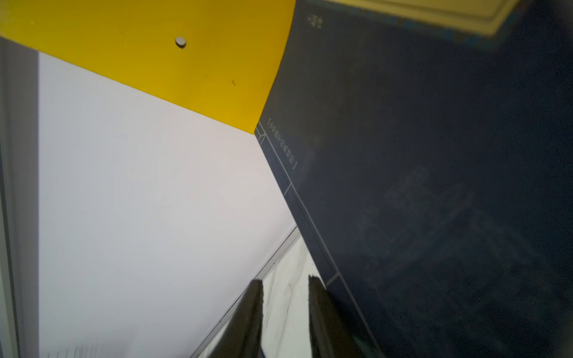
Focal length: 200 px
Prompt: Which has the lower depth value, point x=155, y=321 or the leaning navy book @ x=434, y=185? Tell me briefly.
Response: The leaning navy book @ x=434, y=185, by the look of it.

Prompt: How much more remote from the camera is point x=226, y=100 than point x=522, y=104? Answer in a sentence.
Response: The gap is 4.5 inches.

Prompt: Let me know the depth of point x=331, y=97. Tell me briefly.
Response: 3.5 inches or so.

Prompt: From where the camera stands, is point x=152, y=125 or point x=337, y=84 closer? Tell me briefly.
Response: Point x=337, y=84.

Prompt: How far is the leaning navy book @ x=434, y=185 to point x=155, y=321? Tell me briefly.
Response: Best guess: 24.9 inches.

